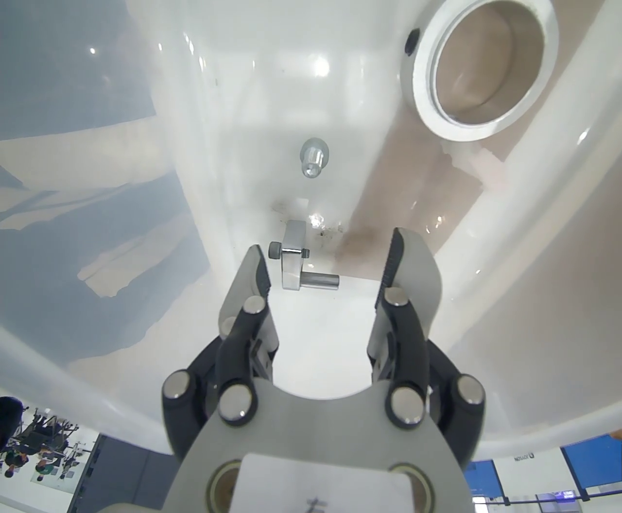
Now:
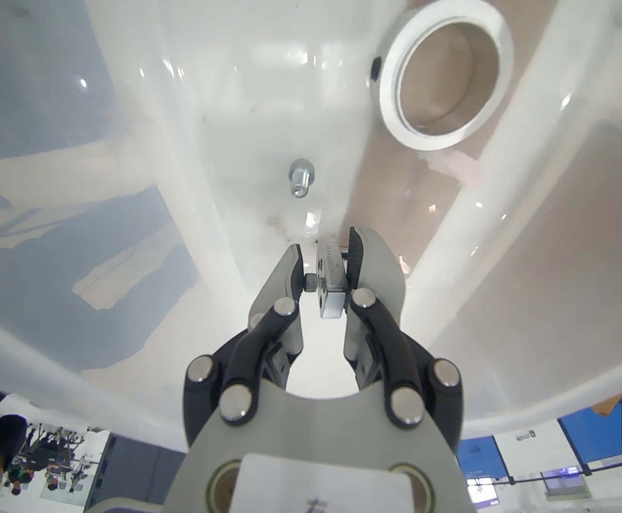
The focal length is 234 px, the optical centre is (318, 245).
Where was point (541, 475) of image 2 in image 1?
[536, 498]
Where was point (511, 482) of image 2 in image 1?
[506, 502]
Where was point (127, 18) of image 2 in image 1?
out of view
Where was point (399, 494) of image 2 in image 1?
on the gripper
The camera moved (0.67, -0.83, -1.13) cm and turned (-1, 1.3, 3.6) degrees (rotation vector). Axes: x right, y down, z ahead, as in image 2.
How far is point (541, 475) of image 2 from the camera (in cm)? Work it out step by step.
Same point in image 1: (536, 498)
Lens distortion: too large to triangulate
Depth by eye: about 254.0 cm
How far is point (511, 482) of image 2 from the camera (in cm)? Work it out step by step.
Same point in image 1: (506, 502)
Lens distortion: too large to triangulate
Depth by eye: about 258.0 cm
